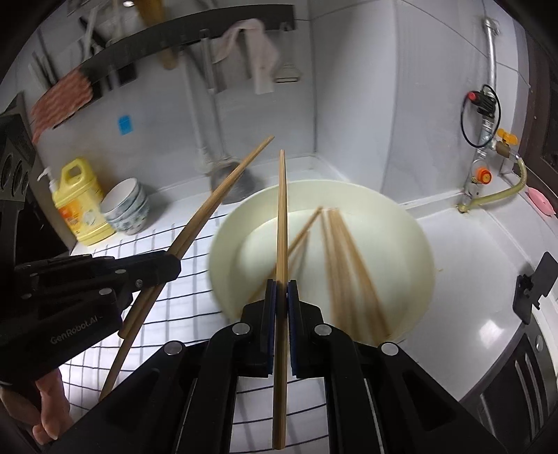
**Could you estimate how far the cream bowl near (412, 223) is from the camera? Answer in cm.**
27.1 cm

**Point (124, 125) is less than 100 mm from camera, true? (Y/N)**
N

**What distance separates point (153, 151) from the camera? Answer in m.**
0.410 m

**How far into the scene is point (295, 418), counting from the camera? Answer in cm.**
17.4 cm

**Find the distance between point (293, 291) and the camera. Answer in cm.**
11.1 cm

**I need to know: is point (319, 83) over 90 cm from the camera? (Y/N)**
N

